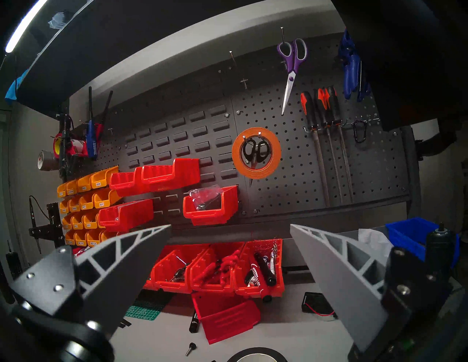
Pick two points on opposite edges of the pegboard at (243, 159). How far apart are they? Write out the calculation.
Physical span ≈ 49.4 cm
Edge pixels: (229, 61), (252, 217)
Span in the image = √((252 - 229)² + (217 - 61)²) = 158 px
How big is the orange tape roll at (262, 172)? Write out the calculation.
Physical span ≈ 11.8 cm
Edge pixels: (256, 127), (256, 179)
Span in the image = 179 - 127 = 52 px
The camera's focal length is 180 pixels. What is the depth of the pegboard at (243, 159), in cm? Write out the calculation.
Distance = focal length × physical span / span in the image = 180 × 49.4 / 158 = 56.3 cm
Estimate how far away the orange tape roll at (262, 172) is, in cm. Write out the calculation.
Distance = focal length × physical span / span in the image = 180 × 11.8 / 52 = 40.8 cm
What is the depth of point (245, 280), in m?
0.382
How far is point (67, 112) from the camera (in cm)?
82.9
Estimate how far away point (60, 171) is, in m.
0.575
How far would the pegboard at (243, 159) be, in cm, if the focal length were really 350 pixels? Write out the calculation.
Distance = focal length × physical span / span in the image = 350 × 49.4 / 158 = 109.4 cm
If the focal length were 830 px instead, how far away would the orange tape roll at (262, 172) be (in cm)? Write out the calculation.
Distance = focal length × physical span / span in the image = 830 × 11.8 / 52 = 188.3 cm
